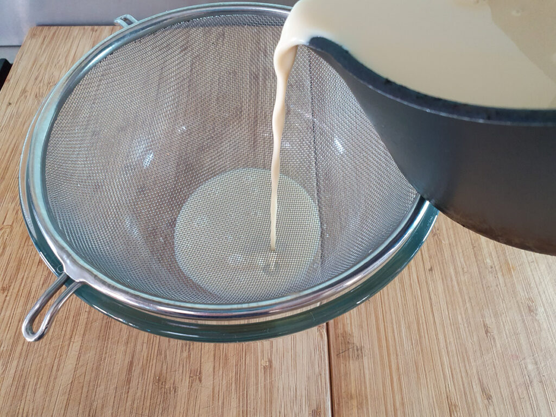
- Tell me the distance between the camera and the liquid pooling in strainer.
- Roughly 427 millimetres
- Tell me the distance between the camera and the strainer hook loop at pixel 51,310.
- Roughly 306 millimetres
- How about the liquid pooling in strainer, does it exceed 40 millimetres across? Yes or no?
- Yes
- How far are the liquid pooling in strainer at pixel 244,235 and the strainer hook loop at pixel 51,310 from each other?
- Roughly 148 millimetres
